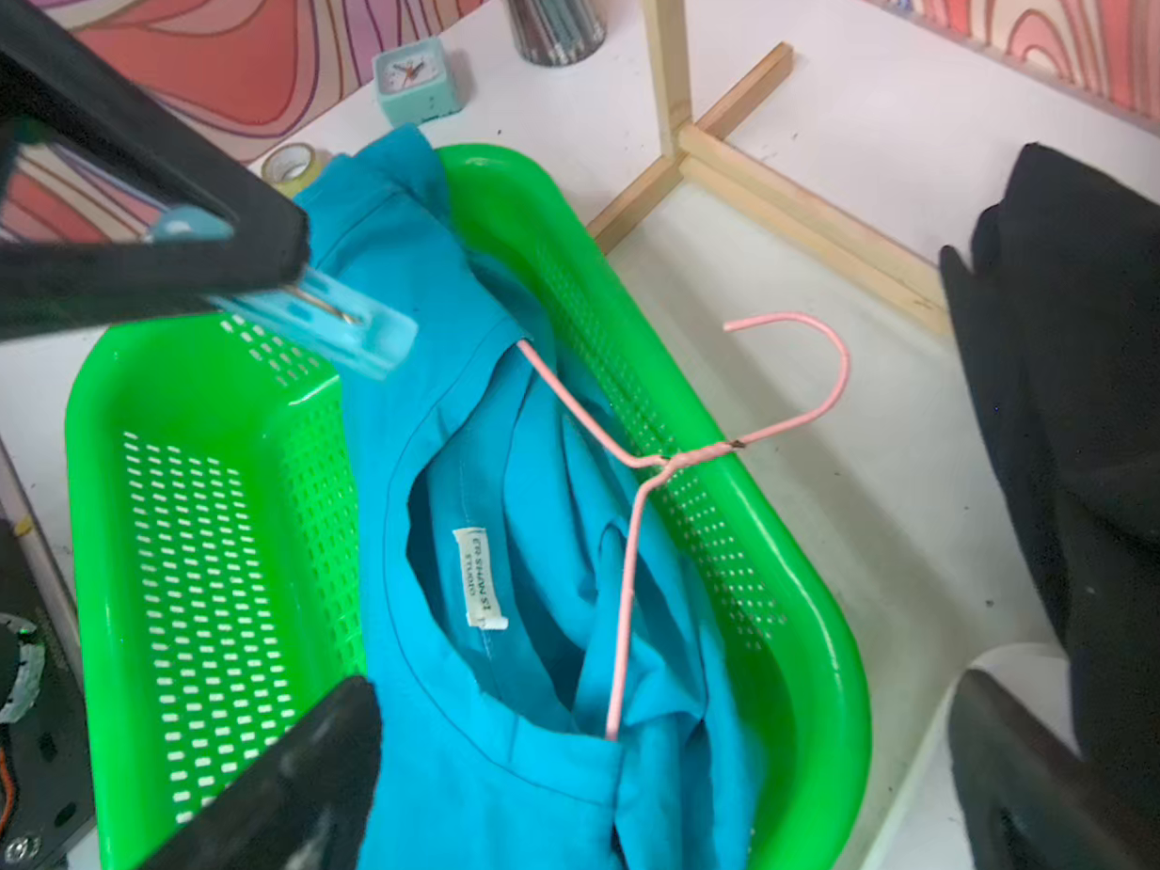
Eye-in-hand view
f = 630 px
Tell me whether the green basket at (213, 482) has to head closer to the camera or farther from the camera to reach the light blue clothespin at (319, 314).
closer
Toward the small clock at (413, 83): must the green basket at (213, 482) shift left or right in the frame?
right
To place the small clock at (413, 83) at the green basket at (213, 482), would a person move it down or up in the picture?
down
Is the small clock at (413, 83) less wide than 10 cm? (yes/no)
Yes.
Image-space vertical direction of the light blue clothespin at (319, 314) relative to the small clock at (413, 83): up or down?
down
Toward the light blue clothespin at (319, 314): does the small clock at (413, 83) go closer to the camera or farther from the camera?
closer
